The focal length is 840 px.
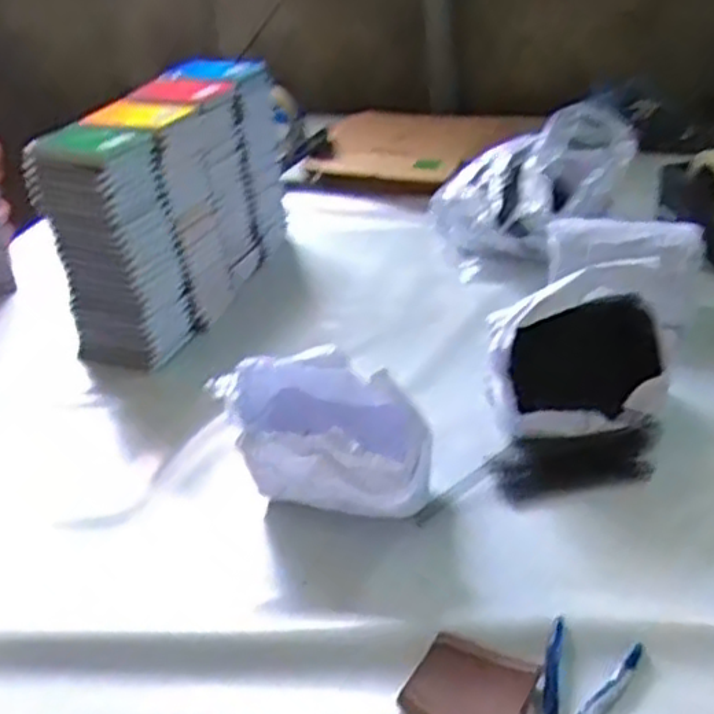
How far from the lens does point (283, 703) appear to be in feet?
2.207

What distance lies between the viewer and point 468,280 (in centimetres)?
125.5

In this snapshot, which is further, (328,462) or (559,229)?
(559,229)

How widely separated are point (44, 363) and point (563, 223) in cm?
72.3

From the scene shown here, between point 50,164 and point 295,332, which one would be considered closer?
point 50,164

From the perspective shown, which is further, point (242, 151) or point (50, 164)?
point (242, 151)

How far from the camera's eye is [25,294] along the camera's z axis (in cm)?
136.1

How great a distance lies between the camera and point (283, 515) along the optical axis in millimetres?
871

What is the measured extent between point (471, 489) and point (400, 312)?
411mm

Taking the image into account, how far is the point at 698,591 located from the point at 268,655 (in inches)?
14.67

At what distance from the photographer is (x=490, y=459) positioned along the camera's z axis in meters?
0.886

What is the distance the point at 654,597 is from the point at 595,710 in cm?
12.5

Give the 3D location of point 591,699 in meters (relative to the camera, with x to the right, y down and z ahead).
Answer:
(0.180, 0.263, 0.636)

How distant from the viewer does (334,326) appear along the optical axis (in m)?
1.194

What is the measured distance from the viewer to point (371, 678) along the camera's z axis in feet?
2.221

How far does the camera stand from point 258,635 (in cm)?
72.8

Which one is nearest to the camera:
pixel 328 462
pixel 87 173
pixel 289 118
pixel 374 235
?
pixel 328 462

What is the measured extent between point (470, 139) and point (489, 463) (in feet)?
2.893

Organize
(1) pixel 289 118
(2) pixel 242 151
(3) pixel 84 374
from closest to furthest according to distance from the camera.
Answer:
(3) pixel 84 374, (2) pixel 242 151, (1) pixel 289 118

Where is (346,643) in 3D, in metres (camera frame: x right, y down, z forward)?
(-0.009, 0.241, 0.704)

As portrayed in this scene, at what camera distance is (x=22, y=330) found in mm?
1232

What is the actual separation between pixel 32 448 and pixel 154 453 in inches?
5.63

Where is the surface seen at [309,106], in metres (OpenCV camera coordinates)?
(-0.126, -0.670, 2.243)
